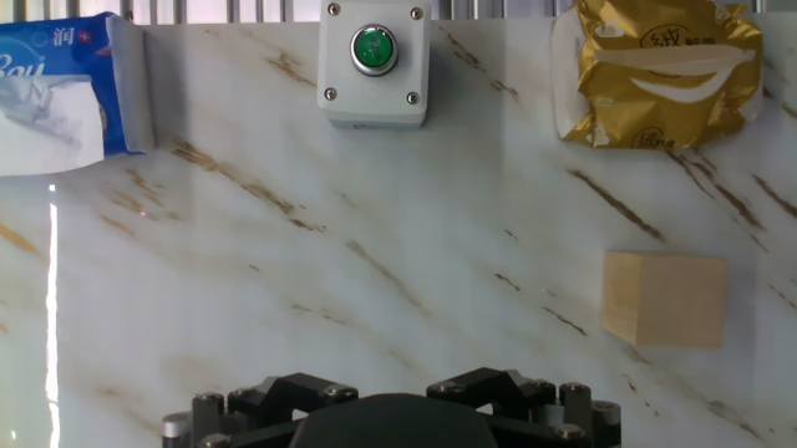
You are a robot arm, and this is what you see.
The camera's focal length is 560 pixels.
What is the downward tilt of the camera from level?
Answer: Approximately 89 degrees
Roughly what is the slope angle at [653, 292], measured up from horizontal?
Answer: Approximately 1 degree
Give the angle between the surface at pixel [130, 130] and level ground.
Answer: Approximately 81 degrees
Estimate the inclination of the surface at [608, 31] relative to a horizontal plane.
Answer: Approximately 21 degrees
